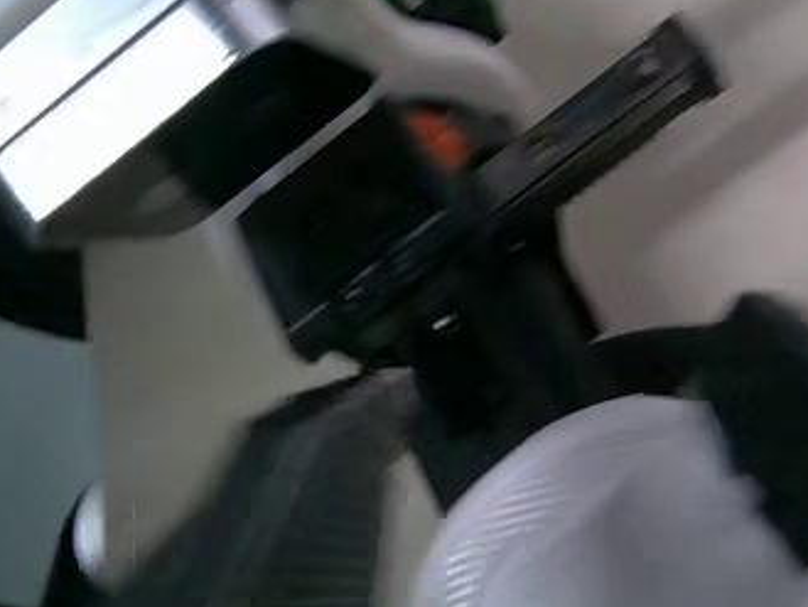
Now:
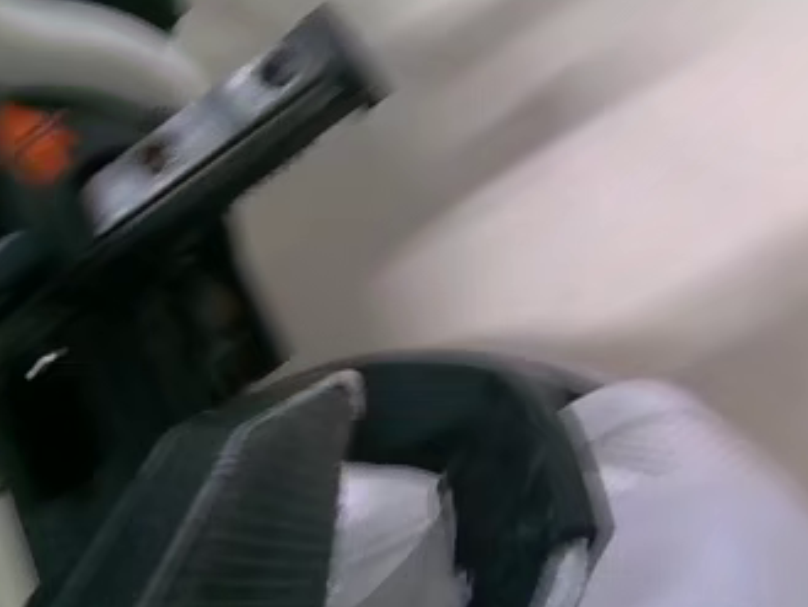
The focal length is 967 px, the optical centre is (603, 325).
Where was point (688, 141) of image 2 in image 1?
out of view
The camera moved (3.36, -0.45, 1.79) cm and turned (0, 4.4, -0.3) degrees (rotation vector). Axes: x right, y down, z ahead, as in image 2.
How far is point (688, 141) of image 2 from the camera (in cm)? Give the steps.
In image 1: out of view, so can't triangulate
Estimated depth ≈ 15.8 cm
